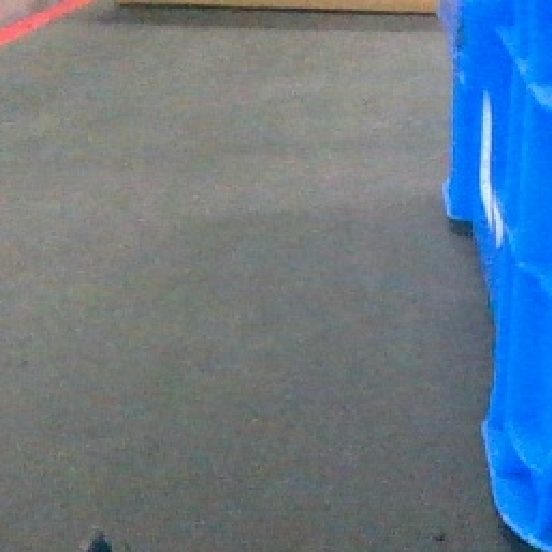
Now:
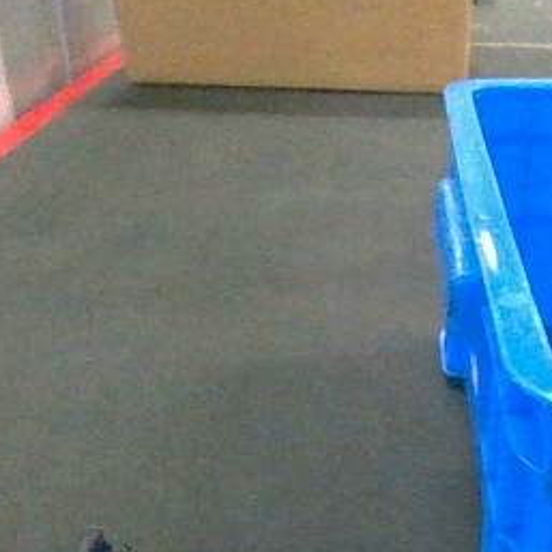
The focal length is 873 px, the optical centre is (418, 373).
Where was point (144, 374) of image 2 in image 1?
[118, 224]
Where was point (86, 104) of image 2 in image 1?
[69, 20]
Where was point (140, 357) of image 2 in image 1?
[114, 210]
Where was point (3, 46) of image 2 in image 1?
out of view
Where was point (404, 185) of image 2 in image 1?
[404, 81]
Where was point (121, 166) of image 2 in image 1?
[103, 63]
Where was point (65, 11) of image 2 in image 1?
out of view
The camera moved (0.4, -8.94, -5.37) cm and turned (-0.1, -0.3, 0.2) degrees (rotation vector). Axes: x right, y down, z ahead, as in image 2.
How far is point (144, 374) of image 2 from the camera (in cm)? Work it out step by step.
Match in image 1: (118, 224)
Lens distortion: small
With the camera's turn undone = (118, 224) rotated by (0.1, 0.3, -0.2) degrees = (122, 224)
Shift in y = 224 - 374 = -150 px
Pixels from centre = 224 - 373 = -149 px
Depth = (focal length · move down - pixels from centre · move ahead) / shift = (873 · (-8.94) - (-149) · (-5.37)) / (-150) = (-7804.62 - 800.13) / (-150) = -8604.75 / (-150) = 57.4 cm
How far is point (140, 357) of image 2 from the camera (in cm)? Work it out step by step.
Match in image 1: (114, 210)
Lens distortion: small
With the camera's turn undone = (114, 210) rotated by (0.1, 0.3, -0.2) degrees = (118, 210)
Shift in y = 210 - 357 = -147 px
Pixels from centre = 210 - 373 = -163 px
Depth = (focal length · move down - pixels from centre · move ahead) / shift = (873 · (-8.94) - (-163) · (-5.37)) / (-147) = (-7804.62 - 875.31) / (-147) = -8679.93 / (-147) = 59.0 cm
